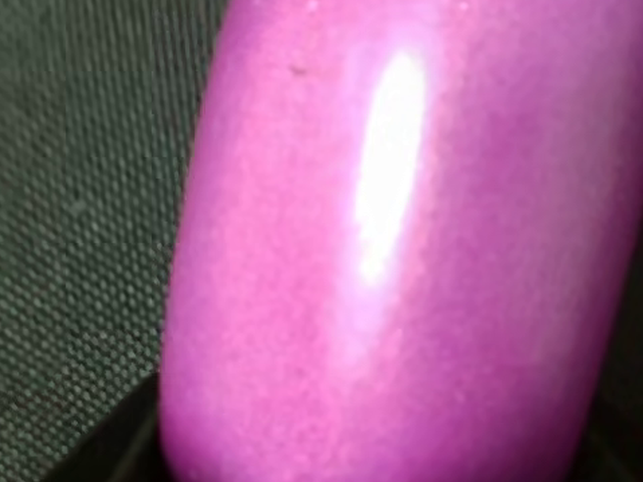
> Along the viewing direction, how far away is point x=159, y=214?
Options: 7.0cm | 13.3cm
13.3cm
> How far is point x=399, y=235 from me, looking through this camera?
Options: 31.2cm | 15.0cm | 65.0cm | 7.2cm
7.2cm
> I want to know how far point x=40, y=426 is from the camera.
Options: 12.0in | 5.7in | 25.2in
5.7in
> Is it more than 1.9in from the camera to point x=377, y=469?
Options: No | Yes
Yes
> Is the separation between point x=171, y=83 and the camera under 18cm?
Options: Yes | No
Yes
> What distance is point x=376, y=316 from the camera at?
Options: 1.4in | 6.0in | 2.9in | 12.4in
2.9in
